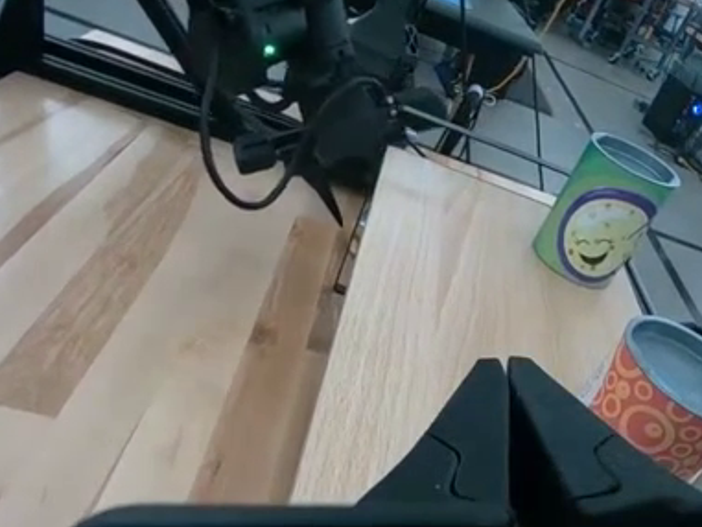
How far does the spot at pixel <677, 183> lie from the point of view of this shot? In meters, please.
0.354
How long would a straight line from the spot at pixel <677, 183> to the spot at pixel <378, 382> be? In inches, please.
9.3
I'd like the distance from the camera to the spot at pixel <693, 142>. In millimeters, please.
4456
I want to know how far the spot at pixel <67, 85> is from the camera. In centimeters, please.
70.6
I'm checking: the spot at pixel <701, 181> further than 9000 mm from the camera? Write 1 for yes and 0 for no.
0
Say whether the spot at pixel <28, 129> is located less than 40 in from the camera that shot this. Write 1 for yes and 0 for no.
1
